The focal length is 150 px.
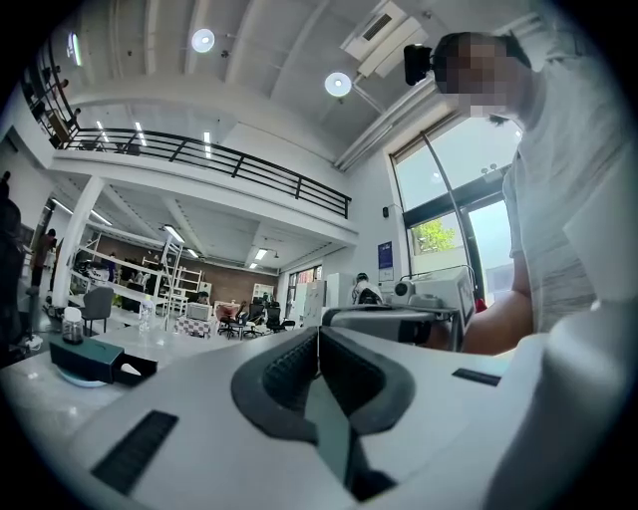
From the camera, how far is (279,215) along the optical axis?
2528 mm

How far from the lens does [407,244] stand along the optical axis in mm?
2476

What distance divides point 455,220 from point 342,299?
242.6 cm

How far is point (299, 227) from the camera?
2711 mm

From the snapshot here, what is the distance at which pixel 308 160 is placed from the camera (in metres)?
3.631

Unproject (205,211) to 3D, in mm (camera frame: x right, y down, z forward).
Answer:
(-2479, -925, 2849)

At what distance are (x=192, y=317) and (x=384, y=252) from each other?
3690 millimetres

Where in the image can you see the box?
(92, 359)

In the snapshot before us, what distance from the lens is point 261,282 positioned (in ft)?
22.110

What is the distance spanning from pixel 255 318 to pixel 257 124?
580.6cm

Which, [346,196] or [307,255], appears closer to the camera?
[346,196]

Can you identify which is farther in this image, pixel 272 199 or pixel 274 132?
pixel 274 132

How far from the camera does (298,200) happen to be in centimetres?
269.9

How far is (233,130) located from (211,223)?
2363mm

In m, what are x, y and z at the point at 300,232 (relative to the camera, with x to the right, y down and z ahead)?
(-0.326, -0.401, 2.902)

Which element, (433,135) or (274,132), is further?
(274,132)

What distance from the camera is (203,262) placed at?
567.8cm

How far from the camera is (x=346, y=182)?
4.149 meters
